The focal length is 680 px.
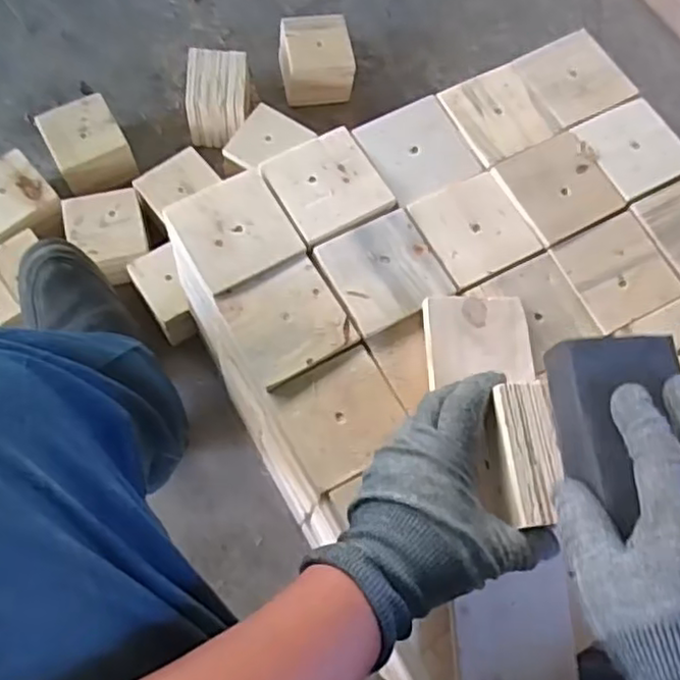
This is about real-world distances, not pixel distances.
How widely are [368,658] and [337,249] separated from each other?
33.6cm

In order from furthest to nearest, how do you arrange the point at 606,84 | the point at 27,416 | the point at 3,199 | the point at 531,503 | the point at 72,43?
1. the point at 72,43
2. the point at 3,199
3. the point at 606,84
4. the point at 531,503
5. the point at 27,416

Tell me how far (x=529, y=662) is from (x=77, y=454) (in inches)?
13.35

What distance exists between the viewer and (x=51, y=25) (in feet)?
3.456

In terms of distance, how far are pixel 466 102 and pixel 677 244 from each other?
23.5 cm

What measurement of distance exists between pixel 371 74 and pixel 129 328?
0.582 m

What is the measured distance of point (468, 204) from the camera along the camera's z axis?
61.7cm

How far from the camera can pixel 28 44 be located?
40.78 inches

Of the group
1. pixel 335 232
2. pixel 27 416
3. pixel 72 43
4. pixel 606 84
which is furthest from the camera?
pixel 72 43

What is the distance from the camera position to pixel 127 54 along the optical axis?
104.1 centimetres

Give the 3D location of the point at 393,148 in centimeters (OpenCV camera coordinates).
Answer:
(4.9, -17.8, 63.0)

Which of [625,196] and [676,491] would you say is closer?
[676,491]

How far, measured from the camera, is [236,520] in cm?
79.3

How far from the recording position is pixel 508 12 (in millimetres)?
1109

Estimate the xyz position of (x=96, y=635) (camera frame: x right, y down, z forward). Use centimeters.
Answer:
(-11.3, 13.7, 31.0)

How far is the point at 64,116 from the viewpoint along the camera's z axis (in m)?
0.891

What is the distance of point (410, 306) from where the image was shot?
57.2 cm

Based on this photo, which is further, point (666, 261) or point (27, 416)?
point (666, 261)

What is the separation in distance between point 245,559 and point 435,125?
1.722 feet

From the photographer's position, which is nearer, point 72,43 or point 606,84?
point 606,84

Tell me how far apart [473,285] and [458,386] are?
164 millimetres

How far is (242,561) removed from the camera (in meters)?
0.793

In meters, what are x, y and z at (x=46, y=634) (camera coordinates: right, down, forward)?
(-0.127, 0.128, 0.290)
